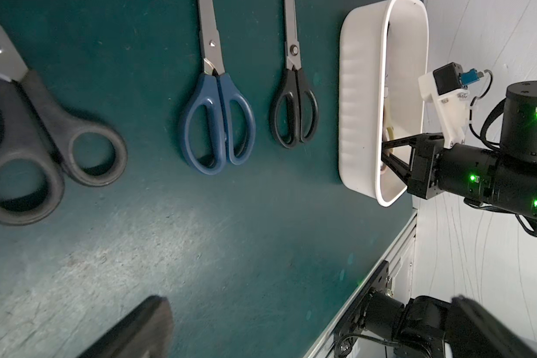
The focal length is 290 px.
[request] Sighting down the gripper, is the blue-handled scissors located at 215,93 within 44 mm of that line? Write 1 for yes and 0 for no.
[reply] 0
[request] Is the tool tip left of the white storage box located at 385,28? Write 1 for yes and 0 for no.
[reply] 1
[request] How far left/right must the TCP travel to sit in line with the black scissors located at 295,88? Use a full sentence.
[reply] Lining my fingers up with the black scissors located at 295,88 takes a sideways move of 14 mm to the left.
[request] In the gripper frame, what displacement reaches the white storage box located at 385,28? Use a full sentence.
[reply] You'd move 80 mm to the right, 55 mm up and 267 mm forward.
